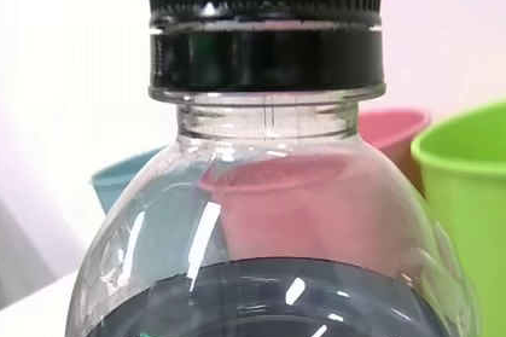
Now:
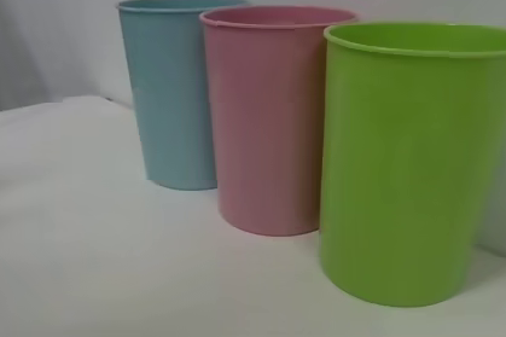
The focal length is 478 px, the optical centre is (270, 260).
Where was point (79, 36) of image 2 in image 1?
[66, 211]
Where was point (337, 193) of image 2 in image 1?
out of view
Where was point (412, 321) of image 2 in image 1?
out of view
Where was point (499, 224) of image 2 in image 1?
out of view
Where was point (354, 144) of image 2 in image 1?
out of view
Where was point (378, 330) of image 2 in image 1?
out of view
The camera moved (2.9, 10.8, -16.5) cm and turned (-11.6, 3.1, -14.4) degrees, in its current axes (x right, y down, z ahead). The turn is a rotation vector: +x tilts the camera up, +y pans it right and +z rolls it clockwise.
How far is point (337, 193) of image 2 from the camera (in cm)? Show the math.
Same point in image 1: out of view, so can't triangulate
Estimated depth: about 42.2 cm
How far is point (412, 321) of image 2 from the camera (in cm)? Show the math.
Same point in image 1: out of view, so can't triangulate
Estimated depth: about 42.0 cm
